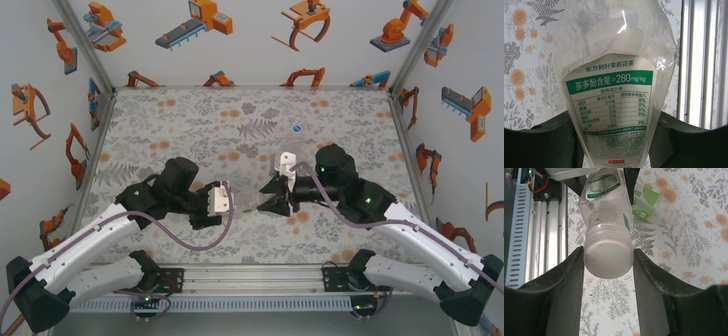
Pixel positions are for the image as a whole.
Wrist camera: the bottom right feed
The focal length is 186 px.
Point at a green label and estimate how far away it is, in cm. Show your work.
Pixel: (645, 202)
Edges: (637, 216), (648, 188)
Apparent span = sqrt((648 - 637)^2 + (216 - 188)^2) = 30 px
Real span ≈ 6.7 cm
Distance from the camera = focal length * real span / apparent span = 186 * 6.7 / 30 = 41.5 cm
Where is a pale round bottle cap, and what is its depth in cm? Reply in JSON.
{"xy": [607, 257], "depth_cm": 13.8}
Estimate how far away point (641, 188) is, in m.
0.415
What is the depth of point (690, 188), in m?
0.483
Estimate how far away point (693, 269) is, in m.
0.402
